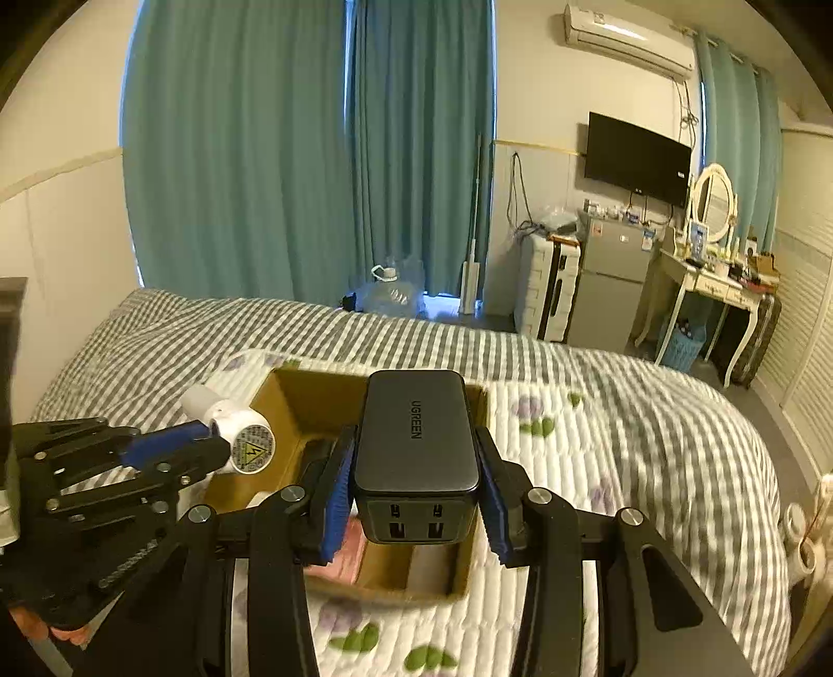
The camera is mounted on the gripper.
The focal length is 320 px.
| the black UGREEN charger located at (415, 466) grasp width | 4.0 cm |
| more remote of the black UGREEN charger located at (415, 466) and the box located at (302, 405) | the box |
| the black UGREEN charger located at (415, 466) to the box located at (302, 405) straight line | 28.3 cm |
